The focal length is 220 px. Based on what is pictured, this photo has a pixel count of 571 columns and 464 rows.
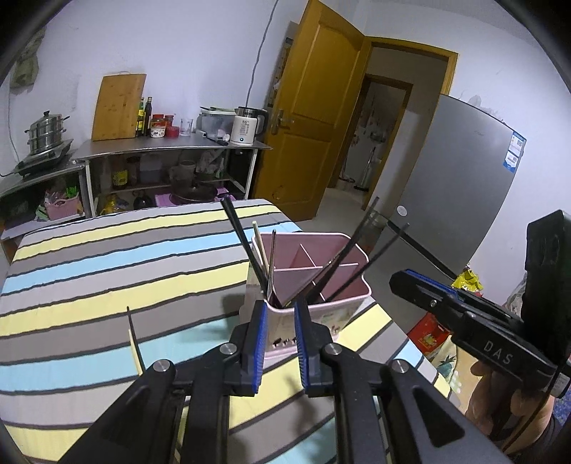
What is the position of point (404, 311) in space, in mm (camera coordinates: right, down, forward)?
(690, 351, 1077)

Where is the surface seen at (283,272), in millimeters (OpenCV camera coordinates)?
(0, 26, 249)

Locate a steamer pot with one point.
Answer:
(44,131)

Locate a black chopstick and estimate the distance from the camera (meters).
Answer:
(242, 239), 0.178 meters

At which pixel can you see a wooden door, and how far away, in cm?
(314, 106), 139.2 cm

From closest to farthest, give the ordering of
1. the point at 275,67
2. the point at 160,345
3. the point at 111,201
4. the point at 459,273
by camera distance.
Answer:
the point at 160,345, the point at 459,273, the point at 111,201, the point at 275,67

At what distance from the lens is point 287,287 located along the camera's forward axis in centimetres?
26.5

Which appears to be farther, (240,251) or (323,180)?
(323,180)

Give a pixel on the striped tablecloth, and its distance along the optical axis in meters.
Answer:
[106, 257], 0.320 meters

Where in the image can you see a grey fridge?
(460, 178)

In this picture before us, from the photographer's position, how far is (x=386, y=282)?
114.5 centimetres

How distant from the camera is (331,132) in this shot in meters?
1.67

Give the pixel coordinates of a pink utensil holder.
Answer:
[329, 254]

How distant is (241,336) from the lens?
92mm

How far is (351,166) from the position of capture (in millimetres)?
3526

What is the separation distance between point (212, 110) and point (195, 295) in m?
1.28

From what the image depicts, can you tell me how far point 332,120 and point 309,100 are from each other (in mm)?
334

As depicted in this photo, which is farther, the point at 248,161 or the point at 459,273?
the point at 248,161

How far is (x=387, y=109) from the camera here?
8.834 ft

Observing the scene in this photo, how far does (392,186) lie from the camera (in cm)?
260.3

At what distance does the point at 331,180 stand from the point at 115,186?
116.18 inches

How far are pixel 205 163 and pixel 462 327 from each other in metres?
1.55

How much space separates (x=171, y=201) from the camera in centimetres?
125.1
